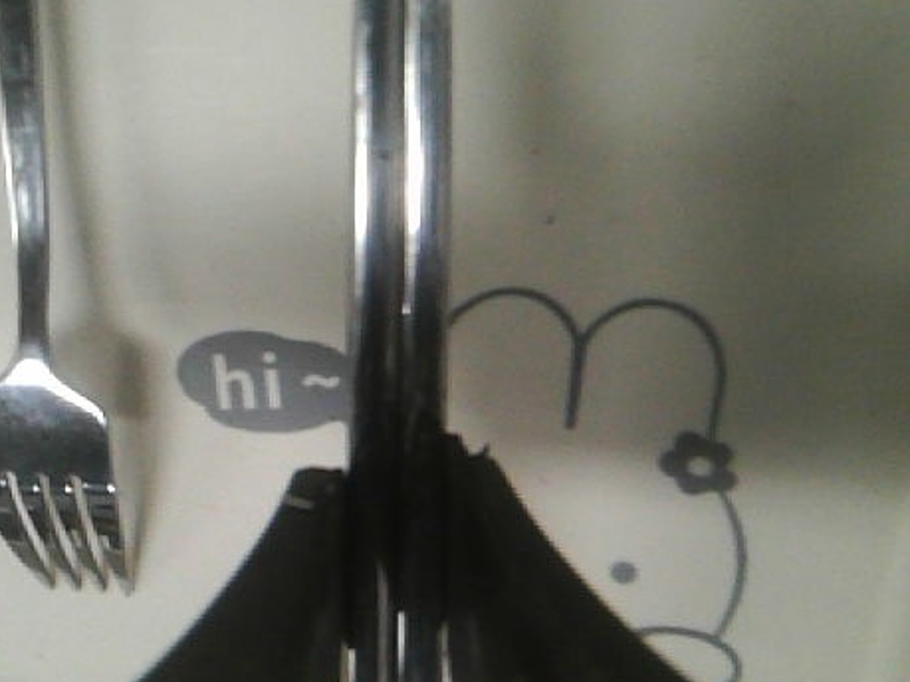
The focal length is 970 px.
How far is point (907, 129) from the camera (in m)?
0.14
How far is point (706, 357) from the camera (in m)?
0.15
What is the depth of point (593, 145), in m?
0.15
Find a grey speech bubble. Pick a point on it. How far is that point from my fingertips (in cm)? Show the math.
Where the fingertips would meet: at (407, 542), depth ≈ 11.7 cm
Grey speech bubble: at (258, 381), depth ≈ 16.5 cm
Forward = object depth - fingertip depth = 16.5 - 11.7 = 4.8 cm
Right of the fingertips ≈ -2.4 cm
Down from the fingertips ≈ -1.4 cm
Total distance = √(forward² + right² + down²) = √(4.8² + (-2.4)² + (-1.4)²) = 5.5 cm
